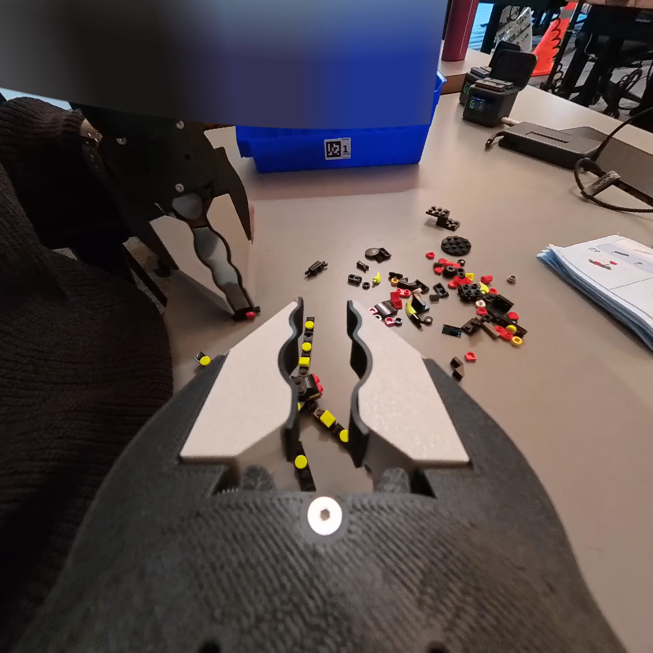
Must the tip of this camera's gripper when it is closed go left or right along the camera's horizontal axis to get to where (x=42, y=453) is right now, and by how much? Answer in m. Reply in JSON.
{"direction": "left", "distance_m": 0.152}

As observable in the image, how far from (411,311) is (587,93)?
2.620 metres

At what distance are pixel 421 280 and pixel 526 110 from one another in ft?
1.824

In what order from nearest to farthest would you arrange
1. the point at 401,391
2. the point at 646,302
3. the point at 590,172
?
1. the point at 401,391
2. the point at 646,302
3. the point at 590,172

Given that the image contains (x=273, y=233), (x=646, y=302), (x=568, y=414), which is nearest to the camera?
(x=568, y=414)

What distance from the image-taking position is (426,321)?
251mm

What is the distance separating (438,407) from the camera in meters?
0.076

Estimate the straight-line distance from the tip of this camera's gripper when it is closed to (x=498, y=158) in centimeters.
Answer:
46.6

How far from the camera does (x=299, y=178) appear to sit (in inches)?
17.35

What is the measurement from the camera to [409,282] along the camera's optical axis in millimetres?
286

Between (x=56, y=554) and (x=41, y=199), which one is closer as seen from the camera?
(x=56, y=554)

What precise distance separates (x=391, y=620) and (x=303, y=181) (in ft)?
1.574

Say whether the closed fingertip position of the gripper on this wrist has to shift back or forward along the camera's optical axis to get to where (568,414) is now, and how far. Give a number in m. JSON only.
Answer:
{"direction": "forward", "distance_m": 0.044}

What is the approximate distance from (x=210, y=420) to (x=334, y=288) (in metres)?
0.229

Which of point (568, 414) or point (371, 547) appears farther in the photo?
point (568, 414)

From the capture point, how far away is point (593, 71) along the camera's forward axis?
1.660 meters

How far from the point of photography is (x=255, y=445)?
0.216 ft

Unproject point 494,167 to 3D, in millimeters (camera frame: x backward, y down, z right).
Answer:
(-421, -244, 257)

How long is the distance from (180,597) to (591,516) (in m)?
0.227

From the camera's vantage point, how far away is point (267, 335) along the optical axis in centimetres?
10.4

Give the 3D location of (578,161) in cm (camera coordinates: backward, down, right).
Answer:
(-36.0, -21.8, 33.2)

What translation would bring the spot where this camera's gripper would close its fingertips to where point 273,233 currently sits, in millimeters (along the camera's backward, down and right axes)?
(-202, -107, -69)

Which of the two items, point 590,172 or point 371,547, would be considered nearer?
point 371,547

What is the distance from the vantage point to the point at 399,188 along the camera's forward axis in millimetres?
400

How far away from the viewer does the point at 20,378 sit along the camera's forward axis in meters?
0.167

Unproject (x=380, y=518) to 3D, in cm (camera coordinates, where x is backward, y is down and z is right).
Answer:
(-5.0, 3.5, 1.0)

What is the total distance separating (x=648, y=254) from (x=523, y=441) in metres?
0.257
